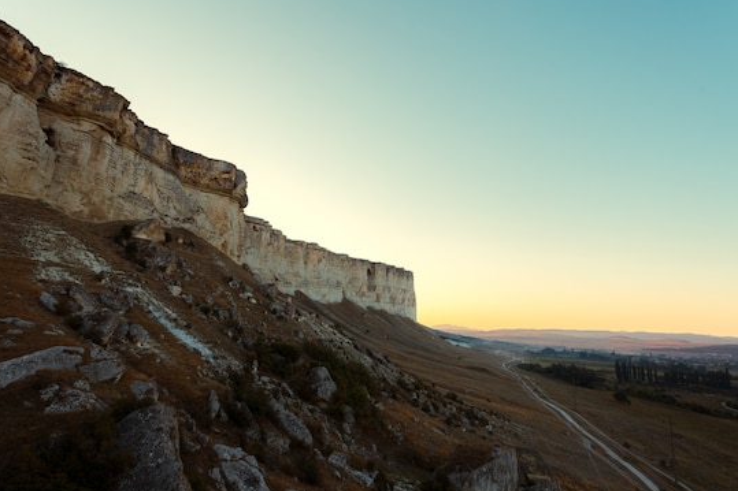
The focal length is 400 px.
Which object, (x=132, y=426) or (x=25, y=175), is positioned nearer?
(x=132, y=426)

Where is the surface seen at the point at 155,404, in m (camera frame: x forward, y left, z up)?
(12.15, 6.62, -4.90)

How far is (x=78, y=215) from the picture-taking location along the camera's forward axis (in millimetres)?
28863

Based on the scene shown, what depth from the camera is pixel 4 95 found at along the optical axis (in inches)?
942

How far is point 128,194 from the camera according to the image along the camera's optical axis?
3350 centimetres

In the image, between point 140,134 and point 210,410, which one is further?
point 140,134

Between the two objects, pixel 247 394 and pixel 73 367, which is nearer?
pixel 73 367

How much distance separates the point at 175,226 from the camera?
130 feet

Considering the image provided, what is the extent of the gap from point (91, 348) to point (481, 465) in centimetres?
1813

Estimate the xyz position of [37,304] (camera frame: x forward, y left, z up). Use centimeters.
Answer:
(1719, 1471, -260)

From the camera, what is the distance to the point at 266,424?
679 inches

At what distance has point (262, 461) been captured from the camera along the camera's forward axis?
14615 millimetres

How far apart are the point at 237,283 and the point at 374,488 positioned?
2208 centimetres

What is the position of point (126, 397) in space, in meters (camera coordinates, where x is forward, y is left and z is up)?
(13.37, 8.28, -5.17)

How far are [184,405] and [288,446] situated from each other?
4.54 m

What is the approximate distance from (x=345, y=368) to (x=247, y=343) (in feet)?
25.3

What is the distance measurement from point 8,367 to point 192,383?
691 centimetres

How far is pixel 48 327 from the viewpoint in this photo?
1550cm

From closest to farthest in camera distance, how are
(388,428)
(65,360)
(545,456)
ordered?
1. (65,360)
2. (388,428)
3. (545,456)

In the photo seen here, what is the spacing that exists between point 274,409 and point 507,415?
33670 mm

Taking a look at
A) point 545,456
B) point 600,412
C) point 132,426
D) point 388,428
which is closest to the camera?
point 132,426

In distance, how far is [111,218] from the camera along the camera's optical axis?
31.4 metres

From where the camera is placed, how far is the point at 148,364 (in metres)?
17.5
